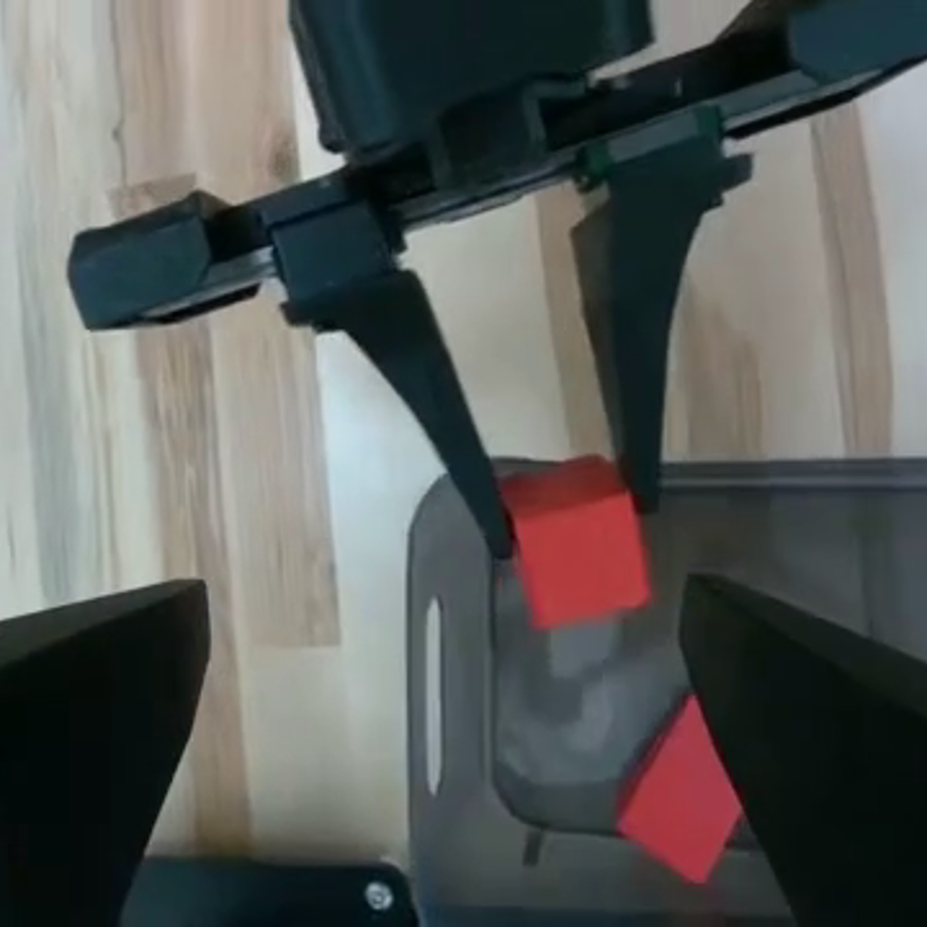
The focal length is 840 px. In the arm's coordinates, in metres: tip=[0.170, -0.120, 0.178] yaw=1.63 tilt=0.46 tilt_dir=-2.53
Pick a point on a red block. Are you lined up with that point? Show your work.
Red block: at (583, 570)
Where the gripper would land: (535, 547)
Gap right in the picture ≈ 0.017 m
Gap up in the picture ≈ -0.001 m
Picture right, in the arm's axes = (cos(yaw), sin(yaw)) = (cos(1.63), sin(1.63)) = (-0.059, 0.998)
Picture up, in the arm's axes = (-sin(yaw), cos(yaw)) = (-0.998, -0.059)
Move = gap right × picture right + gap up × picture up = 0.017 × (-0.059, 0.998) + (-0.001) × (-0.998, -0.059) = (0.000, 0.017) m
Goal = tip + move = (0.170, -0.120) + (0.000, 0.017) = (0.170, -0.103) m
Distance to move = √(0.000² + 0.017²) = 0.017 m
Lined up (within 0.02 m)? 0.017 < 0.02, so yes
